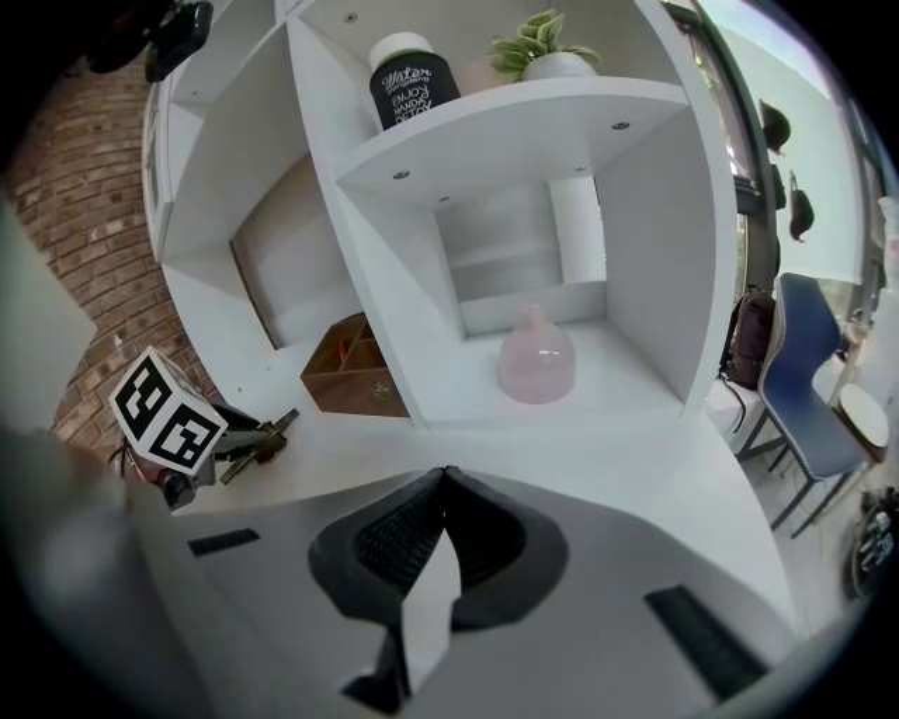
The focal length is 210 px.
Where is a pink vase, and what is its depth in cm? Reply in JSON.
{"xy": [535, 358], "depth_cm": 17.6}
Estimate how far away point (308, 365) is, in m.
0.29
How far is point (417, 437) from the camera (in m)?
0.21
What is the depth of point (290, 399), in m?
0.38
